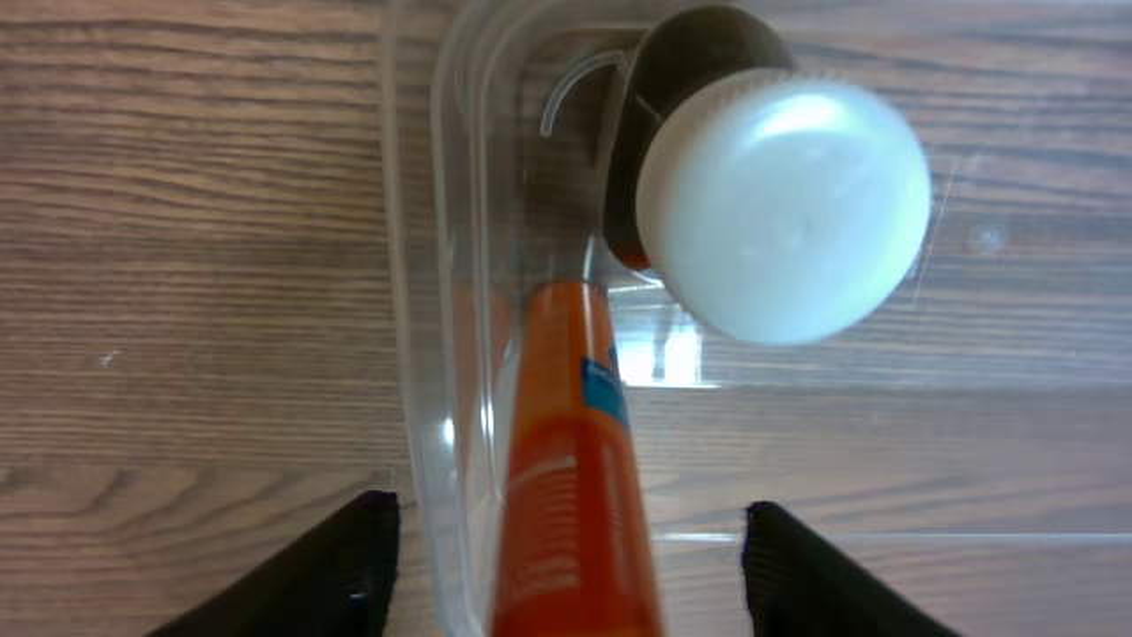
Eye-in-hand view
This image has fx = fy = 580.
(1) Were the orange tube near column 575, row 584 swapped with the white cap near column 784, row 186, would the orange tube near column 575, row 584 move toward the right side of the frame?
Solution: yes
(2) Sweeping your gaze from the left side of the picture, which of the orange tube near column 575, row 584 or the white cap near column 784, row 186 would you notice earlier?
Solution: the orange tube
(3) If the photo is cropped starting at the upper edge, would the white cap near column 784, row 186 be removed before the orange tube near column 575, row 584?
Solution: yes
